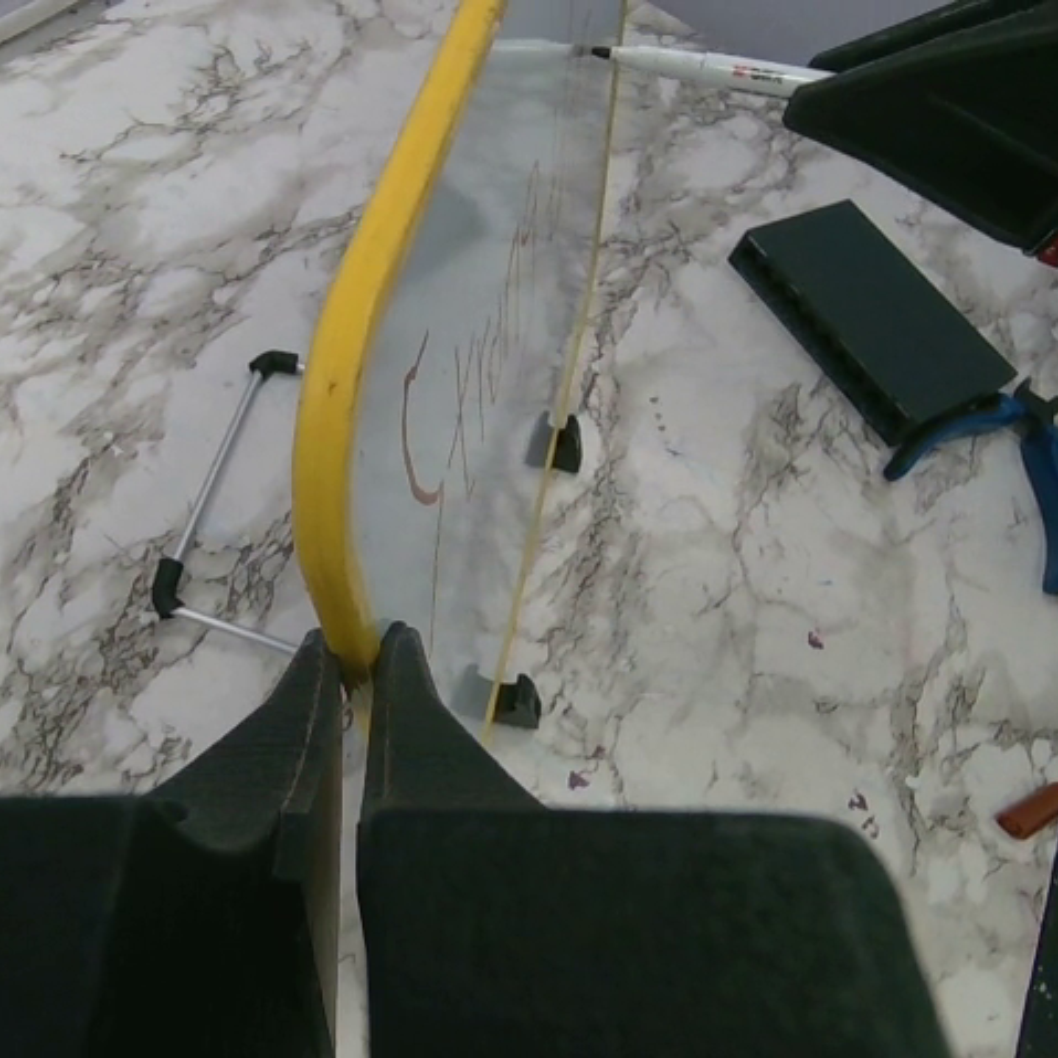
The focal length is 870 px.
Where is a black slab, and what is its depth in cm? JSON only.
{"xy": [869, 316], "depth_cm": 51.9}
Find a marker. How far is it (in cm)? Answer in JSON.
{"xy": [707, 67], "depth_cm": 26.9}
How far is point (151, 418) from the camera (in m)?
0.41
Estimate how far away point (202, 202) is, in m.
0.49
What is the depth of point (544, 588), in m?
0.41
